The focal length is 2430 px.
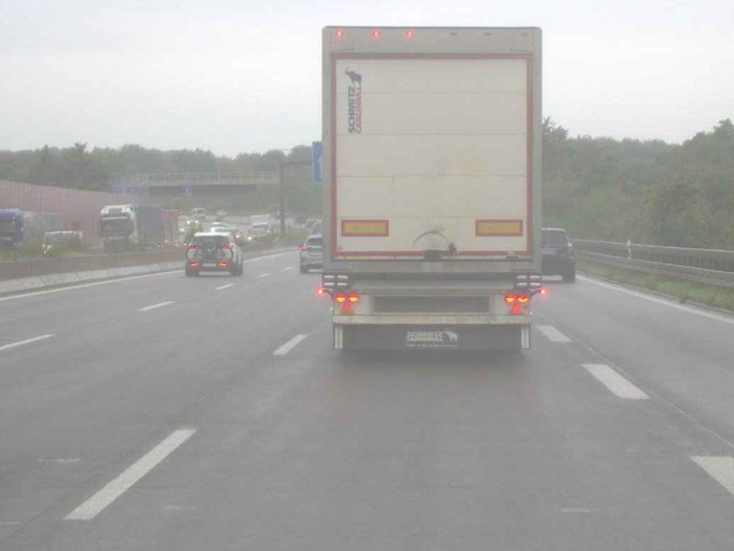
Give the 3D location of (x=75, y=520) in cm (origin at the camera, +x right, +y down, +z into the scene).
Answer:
(-158, 132, 1328)

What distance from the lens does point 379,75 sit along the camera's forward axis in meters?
27.7

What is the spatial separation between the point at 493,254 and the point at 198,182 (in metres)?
3.45

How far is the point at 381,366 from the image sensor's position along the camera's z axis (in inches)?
1094

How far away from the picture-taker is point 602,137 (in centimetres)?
2762

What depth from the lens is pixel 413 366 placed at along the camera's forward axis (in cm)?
2775

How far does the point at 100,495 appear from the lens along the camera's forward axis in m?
14.5

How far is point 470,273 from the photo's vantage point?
2773cm

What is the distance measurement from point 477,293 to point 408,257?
89 centimetres

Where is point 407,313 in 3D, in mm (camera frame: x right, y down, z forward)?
(466, 429, 27839)

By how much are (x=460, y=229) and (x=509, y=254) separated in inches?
24.8

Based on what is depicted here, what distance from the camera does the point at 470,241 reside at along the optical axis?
2778 centimetres

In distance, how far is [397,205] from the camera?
2777cm

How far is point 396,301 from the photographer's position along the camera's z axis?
27.8 meters

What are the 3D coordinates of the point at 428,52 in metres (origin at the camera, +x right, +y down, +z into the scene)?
(0.70, -2.52, 27.70)
